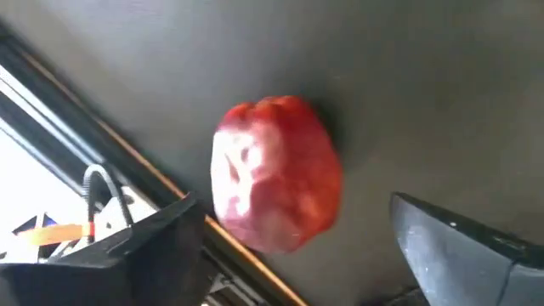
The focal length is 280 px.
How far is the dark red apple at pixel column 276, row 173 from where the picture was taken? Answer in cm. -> approx. 12.5 cm
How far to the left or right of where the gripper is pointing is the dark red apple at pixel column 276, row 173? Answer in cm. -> left by 0.9 cm
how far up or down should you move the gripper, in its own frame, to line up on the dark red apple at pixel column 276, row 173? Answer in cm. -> up by 0.5 cm
